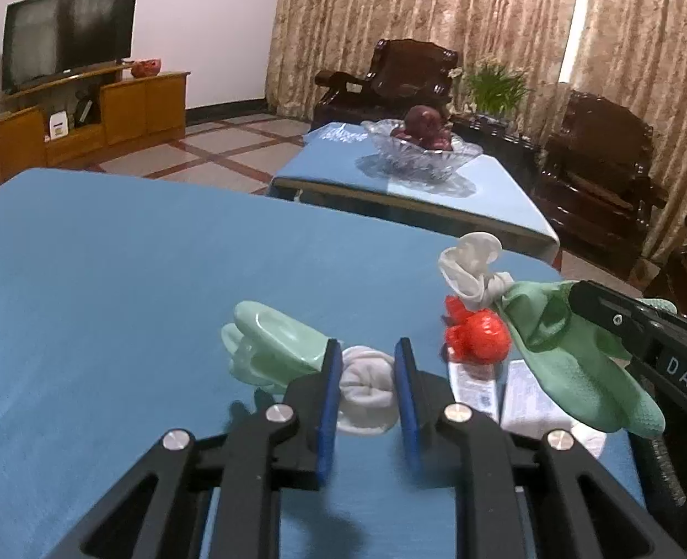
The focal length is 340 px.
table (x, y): (x=90, y=265)
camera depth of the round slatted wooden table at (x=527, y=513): Round slatted wooden table not visible
